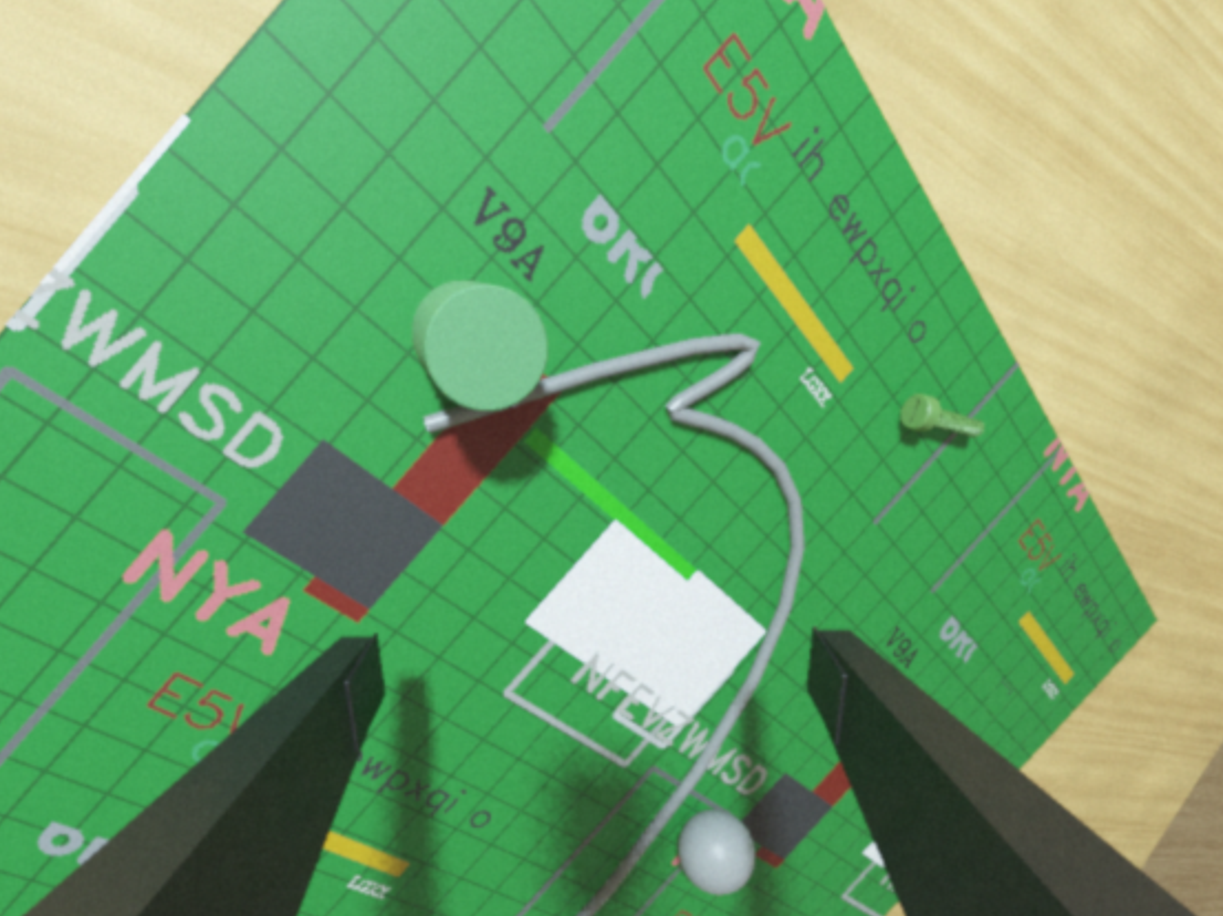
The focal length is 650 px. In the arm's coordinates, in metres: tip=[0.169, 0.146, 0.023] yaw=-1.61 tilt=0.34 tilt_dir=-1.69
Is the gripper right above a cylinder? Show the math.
Cylinder: pixel (481, 344)
Where the gripper would land: (534, 562)
Offset right in the image ≈ -0.017 m
Offset up in the image ≈ 0.065 m
Image right, in the arm's axes = (cos(yaw), sin(yaw)) = (cos(-1.61), sin(-1.61)) = (-0.039, -0.999)
Image up, in the arm's axes = (-sin(yaw), cos(yaw)) = (0.999, -0.039)
Move = offset right * image right + offset up * image up = -0.017 * (-0.039, -0.999) + 0.065 * (0.999, -0.039) = (0.066, 0.014) m
New position = tip + move = (0.169, 0.146) + (0.066, 0.014) = (0.235, 0.160) m
Length of the move = sqrt(0.066^2 + 0.014^2) = 0.067 m
Lined up (within 0.02 m)? 0.067 >= 0.02, so no
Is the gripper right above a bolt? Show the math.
Bolt: pixel (929, 414)
Where the gripper would land: (534, 562)
Offset right in the image ≈ 0.126 m
Offset up in the image ≈ 0.034 m
Image right, in the arm's axes = (cos(yaw), sin(yaw)) = (cos(-1.61), sin(-1.61)) = (-0.039, -0.999)
Image up, in the arm's axes = (-sin(yaw), cos(yaw)) = (0.999, -0.039)
Move = offset right * image right + offset up * image up = 0.126 * (-0.039, -0.999) + 0.034 * (0.999, -0.039) = (0.029, -0.127) m
New position = tip + move = (0.169, 0.146) + (0.029, -0.127) = (0.198, 0.019) m
Length of the move = sqrt(0.029^2 + (-0.127)^2) = 0.130 m
Lined up (within 0.02 m)? 0.130 >= 0.02, so no
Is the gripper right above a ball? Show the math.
Ball: pixel (717, 852)
Where the gripper would land: (534, 562)
Offset right in the image ≈ 0.054 m
Offset up in the image ≈ -0.109 m
Image right, in the arm's axes = (cos(yaw), sin(yaw)) = (cos(-1.61), sin(-1.61)) = (-0.039, -0.999)
Image up, in the arm's axes = (-sin(yaw), cos(yaw)) = (0.999, -0.039)
Move = offset right * image right + offset up * image up = 0.054 * (-0.039, -0.999) + (-0.109) * (0.999, -0.039) = (-0.111, -0.050) m
New position = tip + move = (0.169, 0.146) + (-0.111, -0.050) = (0.058, 0.096) m
Length of the move = sqrt((-0.111)^2 + (-0.050)^2) = 0.122 m
Lined up (within 0.02 m)? 0.122 >= 0.02, so no
